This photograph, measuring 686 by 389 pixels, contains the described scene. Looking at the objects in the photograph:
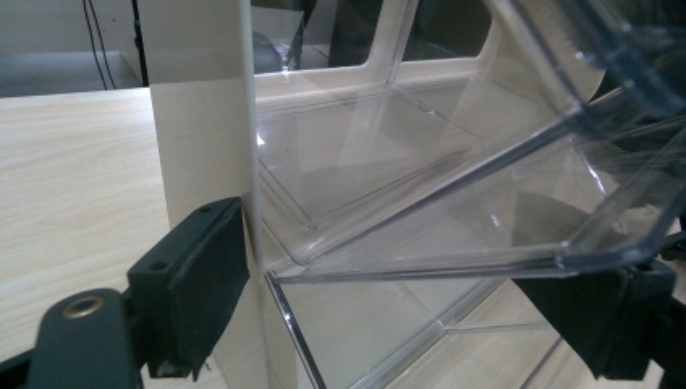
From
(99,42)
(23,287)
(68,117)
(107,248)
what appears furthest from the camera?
(99,42)

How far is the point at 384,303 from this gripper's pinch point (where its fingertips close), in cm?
15.7

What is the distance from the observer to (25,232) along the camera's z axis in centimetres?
23.3

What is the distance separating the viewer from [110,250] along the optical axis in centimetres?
23.7

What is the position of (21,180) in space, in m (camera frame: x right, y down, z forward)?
(-0.243, -0.011, 0.263)

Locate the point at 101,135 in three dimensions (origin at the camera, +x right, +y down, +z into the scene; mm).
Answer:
(-222, -55, 320)

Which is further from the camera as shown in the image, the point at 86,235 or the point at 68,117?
the point at 68,117

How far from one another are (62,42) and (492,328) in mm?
1562

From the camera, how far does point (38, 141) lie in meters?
0.297

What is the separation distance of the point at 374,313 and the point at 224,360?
0.345ft

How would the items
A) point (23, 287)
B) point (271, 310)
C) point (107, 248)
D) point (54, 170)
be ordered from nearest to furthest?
1. point (271, 310)
2. point (23, 287)
3. point (107, 248)
4. point (54, 170)

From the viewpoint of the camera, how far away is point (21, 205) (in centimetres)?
24.8

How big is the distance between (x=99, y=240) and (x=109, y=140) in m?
0.121

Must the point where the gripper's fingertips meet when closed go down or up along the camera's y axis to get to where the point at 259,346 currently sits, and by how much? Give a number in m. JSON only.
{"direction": "down", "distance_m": 0.042}

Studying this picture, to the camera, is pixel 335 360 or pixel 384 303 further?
pixel 384 303

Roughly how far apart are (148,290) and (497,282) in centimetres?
28.8

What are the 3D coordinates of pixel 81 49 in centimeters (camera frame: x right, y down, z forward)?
(-93.7, -52.0, 124.7)

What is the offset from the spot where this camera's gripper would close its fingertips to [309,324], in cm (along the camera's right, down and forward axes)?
(-3.1, 7.8, 11.6)

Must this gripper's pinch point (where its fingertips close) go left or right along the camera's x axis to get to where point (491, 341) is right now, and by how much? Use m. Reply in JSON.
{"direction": "right", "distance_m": 0.096}

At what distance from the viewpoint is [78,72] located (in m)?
1.197

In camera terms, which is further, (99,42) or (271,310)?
(99,42)

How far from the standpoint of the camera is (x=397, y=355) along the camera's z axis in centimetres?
22.6

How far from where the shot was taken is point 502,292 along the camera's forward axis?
0.286m

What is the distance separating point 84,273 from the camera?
8.71 inches

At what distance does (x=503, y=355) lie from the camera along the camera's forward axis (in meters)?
0.244

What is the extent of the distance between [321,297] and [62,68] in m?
1.424

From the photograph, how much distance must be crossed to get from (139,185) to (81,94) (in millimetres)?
158
